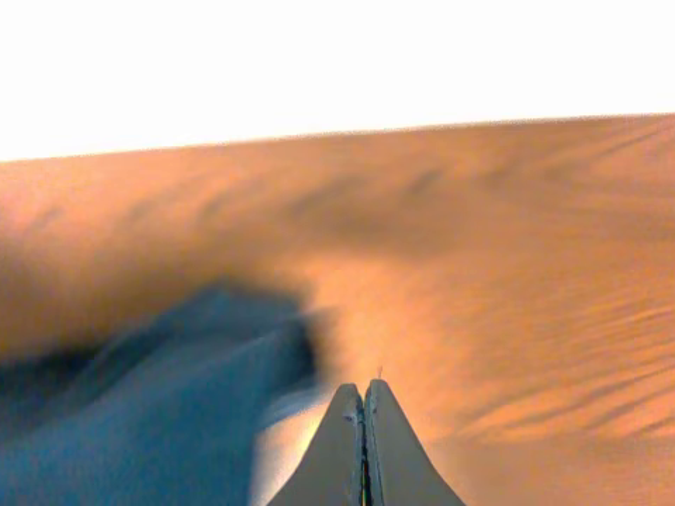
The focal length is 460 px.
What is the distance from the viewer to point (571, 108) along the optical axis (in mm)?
502

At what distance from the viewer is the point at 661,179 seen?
1.565 feet

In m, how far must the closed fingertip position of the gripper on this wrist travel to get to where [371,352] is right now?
0.383

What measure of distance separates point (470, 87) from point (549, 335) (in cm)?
26.8

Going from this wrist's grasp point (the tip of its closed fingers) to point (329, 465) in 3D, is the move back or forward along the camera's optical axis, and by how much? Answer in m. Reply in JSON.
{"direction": "back", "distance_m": 0.032}

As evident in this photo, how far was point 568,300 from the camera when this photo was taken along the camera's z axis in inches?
17.97

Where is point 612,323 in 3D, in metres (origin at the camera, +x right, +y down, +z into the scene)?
(0.278, 0.072, 0.444)

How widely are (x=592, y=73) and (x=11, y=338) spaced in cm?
68.9

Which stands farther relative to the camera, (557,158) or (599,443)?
(557,158)

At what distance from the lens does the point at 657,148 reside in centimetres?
48.7

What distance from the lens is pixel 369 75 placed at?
456 mm

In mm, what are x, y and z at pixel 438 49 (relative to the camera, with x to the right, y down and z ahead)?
(94, -190, 420)

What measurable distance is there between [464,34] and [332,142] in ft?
0.648

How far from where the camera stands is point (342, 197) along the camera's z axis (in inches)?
20.57

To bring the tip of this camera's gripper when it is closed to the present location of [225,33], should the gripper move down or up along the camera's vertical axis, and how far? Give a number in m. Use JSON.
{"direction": "up", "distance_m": 0.228}

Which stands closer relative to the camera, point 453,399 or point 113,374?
point 453,399

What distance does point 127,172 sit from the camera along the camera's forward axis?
0.571m

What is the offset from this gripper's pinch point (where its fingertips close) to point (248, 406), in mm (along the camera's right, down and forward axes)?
(-94, 121, 371)

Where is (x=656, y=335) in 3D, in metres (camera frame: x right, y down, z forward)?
(0.317, 0.082, 0.435)

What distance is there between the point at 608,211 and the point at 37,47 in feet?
1.919

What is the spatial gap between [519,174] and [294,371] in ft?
1.071

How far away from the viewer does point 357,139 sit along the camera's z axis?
541 mm

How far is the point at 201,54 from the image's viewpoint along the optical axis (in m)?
0.430

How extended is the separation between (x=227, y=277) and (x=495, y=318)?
29.3cm
